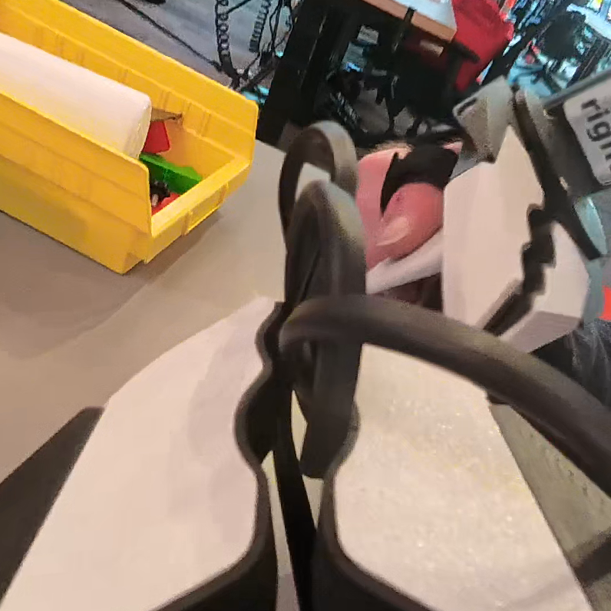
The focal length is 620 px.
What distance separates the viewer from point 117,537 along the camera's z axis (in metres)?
0.07

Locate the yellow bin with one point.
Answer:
[9, 124]

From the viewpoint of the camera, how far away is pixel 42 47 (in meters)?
0.63

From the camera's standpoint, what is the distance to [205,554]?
6.9 centimetres

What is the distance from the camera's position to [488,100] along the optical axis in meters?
0.20

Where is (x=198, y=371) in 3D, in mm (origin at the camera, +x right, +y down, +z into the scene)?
(-18, 11, 101)

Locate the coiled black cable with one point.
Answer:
(480,379)

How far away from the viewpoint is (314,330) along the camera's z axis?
0.09m

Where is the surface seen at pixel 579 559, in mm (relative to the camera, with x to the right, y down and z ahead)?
(31, 29, 69)

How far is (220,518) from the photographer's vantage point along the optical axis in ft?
0.24

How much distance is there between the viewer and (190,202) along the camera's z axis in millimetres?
513

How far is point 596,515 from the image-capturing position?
75mm
